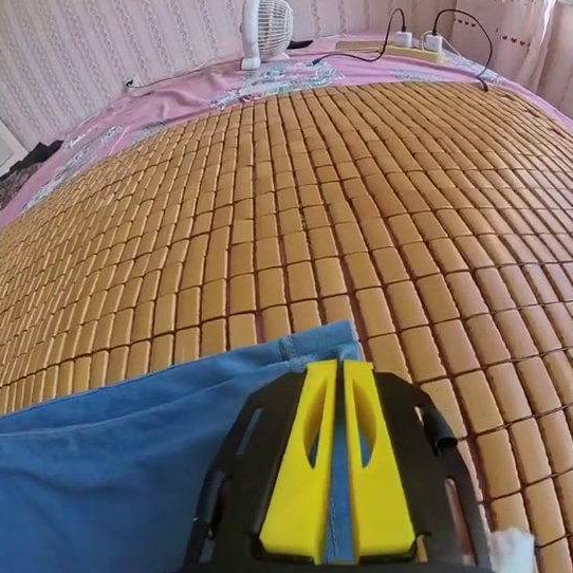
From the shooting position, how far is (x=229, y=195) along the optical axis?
36.3 cm

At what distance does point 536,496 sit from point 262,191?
0.379 metres

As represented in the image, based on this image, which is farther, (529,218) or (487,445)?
(529,218)

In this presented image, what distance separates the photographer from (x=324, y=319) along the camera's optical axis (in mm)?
216

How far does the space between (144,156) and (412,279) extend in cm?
57.5

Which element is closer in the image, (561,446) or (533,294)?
(561,446)

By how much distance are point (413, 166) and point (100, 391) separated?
0.393 metres

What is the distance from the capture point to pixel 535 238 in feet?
0.743

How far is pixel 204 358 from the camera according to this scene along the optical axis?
20.9cm

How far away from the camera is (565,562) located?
0.066 m

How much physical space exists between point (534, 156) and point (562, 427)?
0.397 m

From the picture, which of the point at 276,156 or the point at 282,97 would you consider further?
the point at 282,97

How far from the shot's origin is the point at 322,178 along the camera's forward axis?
34.2cm

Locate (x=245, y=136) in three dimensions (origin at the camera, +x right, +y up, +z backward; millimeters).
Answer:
(-73, 249, -477)

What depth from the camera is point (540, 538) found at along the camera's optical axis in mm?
84

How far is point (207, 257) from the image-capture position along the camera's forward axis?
0.964ft

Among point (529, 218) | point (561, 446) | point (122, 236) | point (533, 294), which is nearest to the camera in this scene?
point (561, 446)

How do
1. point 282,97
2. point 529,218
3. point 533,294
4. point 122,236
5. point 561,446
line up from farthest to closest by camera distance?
point 282,97
point 122,236
point 529,218
point 533,294
point 561,446

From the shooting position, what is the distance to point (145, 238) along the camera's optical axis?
35.5cm

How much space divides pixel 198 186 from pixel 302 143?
0.155m

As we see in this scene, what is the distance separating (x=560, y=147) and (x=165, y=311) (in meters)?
0.620

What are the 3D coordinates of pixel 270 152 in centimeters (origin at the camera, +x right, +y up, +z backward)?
(-2.8, 19.3, -42.0)

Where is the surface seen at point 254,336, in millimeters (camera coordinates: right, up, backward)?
(-25, -36, -220)
